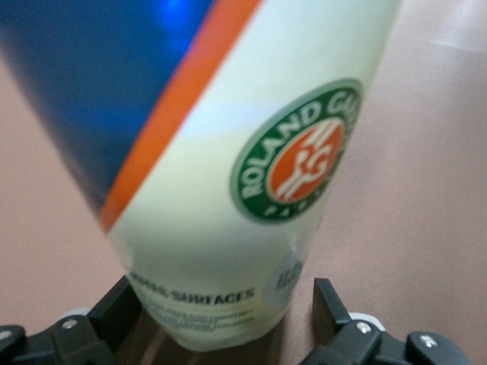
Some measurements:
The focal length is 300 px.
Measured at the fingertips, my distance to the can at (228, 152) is 5.0 inches.
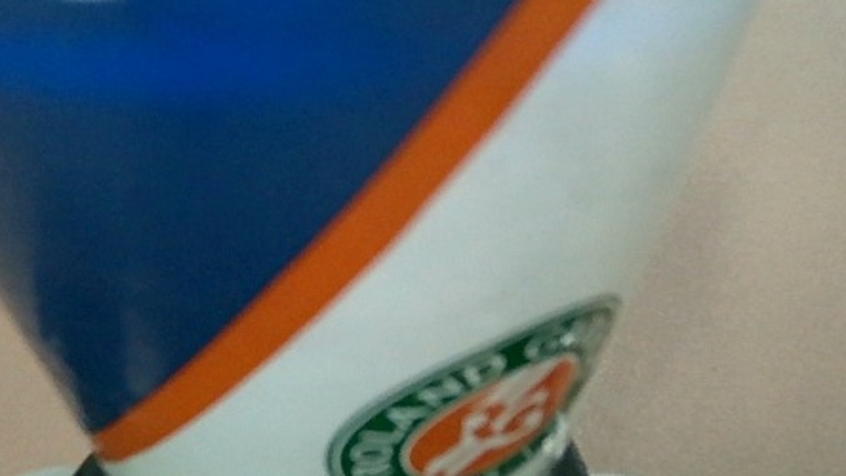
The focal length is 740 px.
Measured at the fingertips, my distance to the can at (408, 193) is 4.6 inches.
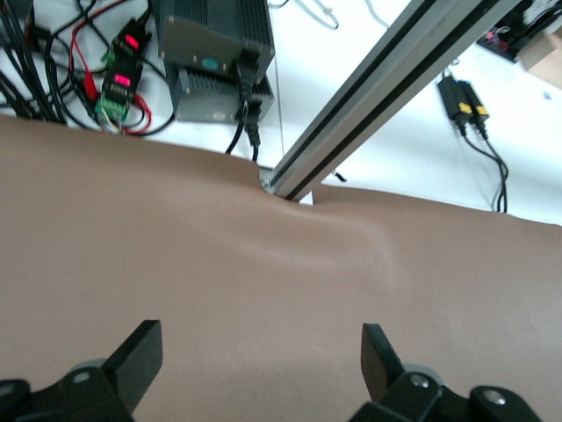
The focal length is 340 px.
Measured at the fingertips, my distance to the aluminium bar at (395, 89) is 7.8 inches.
